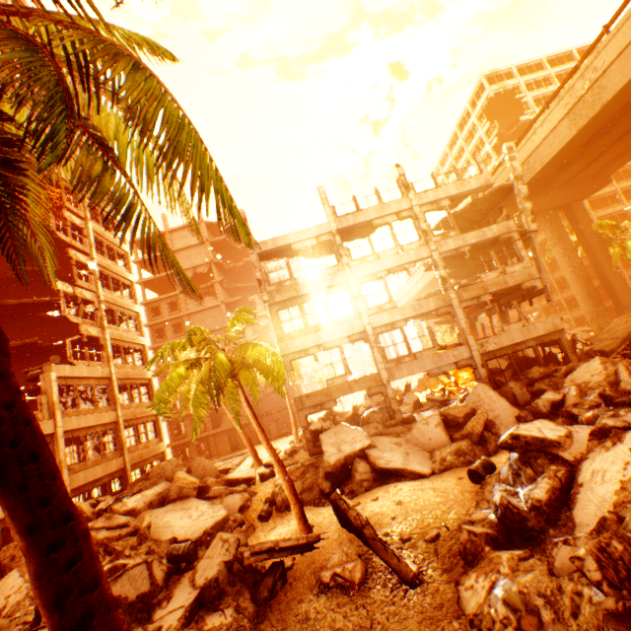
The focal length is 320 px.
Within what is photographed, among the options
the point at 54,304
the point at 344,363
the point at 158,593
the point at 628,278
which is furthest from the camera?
the point at 628,278

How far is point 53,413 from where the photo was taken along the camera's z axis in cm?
1664

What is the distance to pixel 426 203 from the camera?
18.8 metres

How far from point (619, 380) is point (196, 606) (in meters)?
15.3

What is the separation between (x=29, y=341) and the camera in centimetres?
2041

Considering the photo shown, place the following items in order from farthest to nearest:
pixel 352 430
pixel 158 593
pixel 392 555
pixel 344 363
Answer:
pixel 344 363 > pixel 352 430 > pixel 158 593 > pixel 392 555

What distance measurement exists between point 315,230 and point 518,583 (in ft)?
55.1

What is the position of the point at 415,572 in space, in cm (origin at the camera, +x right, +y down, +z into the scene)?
(218, 559, 686)

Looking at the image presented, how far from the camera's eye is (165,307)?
1663 inches

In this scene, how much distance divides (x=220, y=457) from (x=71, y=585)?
3999 centimetres

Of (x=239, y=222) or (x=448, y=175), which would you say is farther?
(x=448, y=175)

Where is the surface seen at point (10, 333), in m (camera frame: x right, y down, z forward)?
(-24.39, 1.46, 25.22)

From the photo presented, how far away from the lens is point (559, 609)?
4820 mm

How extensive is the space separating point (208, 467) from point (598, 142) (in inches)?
1466

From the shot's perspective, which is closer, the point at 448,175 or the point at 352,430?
the point at 352,430

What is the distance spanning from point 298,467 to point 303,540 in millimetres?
6762

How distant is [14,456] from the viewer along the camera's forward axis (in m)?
2.11

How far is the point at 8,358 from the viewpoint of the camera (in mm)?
2371

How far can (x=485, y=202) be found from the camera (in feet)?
68.0

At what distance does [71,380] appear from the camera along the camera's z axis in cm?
1858

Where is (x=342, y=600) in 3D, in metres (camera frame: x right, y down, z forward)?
(0.60, 6.35, 7.02)

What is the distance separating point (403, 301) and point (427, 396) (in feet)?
169

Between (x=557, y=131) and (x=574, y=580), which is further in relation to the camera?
(x=557, y=131)
